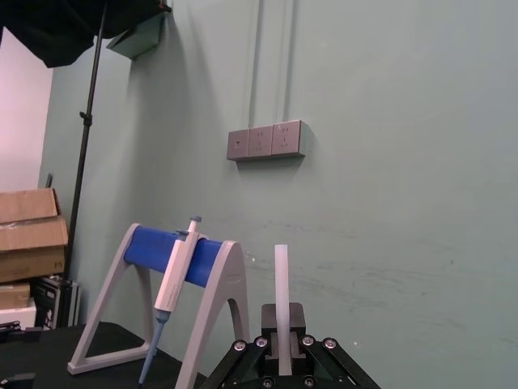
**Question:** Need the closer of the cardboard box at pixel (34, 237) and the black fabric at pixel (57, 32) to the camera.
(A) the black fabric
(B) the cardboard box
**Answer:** A

